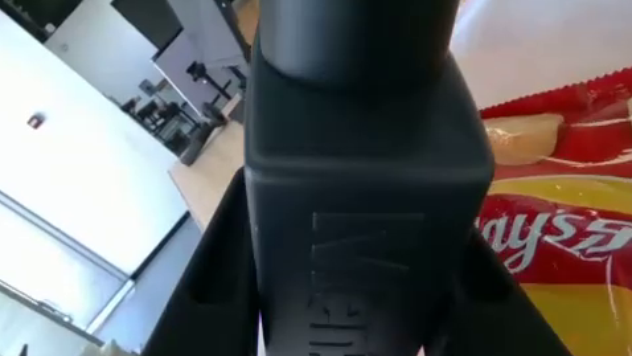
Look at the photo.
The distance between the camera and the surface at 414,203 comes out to 2.4 inches.
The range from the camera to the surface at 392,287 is 3.0 inches.
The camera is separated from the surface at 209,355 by 2.6 inches.
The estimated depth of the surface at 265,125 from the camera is 2.4 inches.
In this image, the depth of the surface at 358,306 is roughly 3.1 inches.
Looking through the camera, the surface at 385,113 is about 2.5 inches away.
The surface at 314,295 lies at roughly 3.0 inches from the camera.
